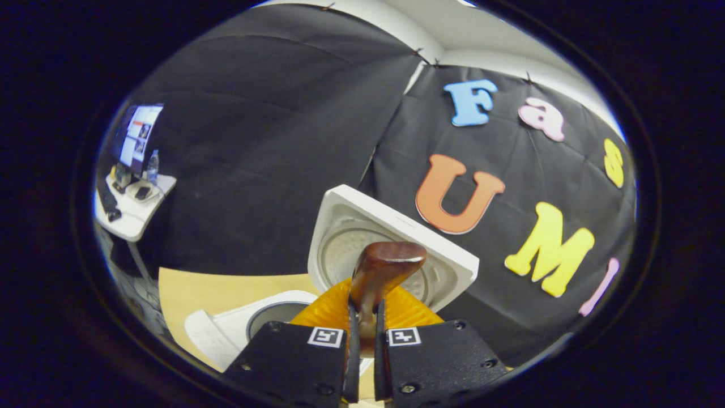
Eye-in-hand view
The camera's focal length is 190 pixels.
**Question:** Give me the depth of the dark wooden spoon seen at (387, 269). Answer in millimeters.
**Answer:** around 75 mm

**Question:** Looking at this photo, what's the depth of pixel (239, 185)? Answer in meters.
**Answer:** around 0.802 m

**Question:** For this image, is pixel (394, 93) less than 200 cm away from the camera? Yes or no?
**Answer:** yes

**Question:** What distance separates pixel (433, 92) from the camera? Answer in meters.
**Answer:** around 0.693 m

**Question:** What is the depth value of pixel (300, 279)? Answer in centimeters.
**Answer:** around 56.1 cm

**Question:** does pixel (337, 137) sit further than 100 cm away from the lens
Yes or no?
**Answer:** no

